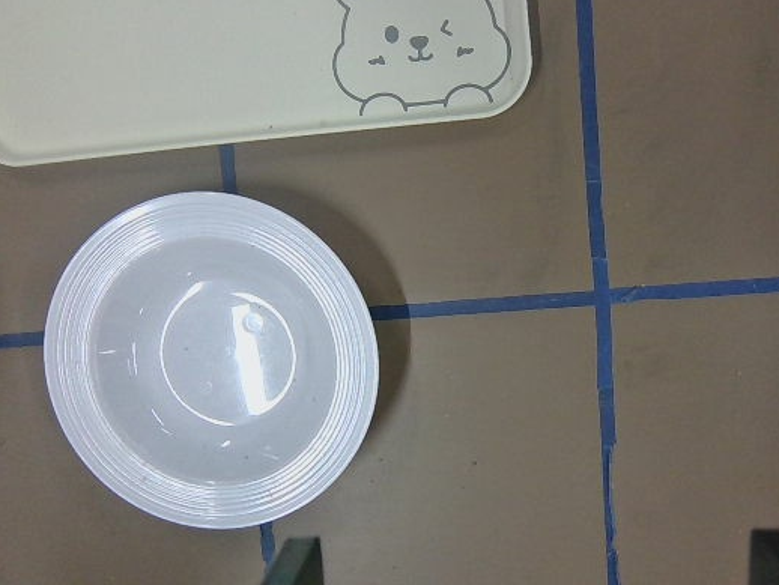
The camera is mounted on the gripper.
(1) Could you estimate how far the round plate seen at (214, 370) is from the fingertips of the gripper? (Unit: mm)
Solution: 378 mm
(2) offset fingertips→the tray seen at (170, 41), gripper frame, all three axes
(Unit: mm)
Solution: Left 217 mm; up 191 mm; forward 323 mm
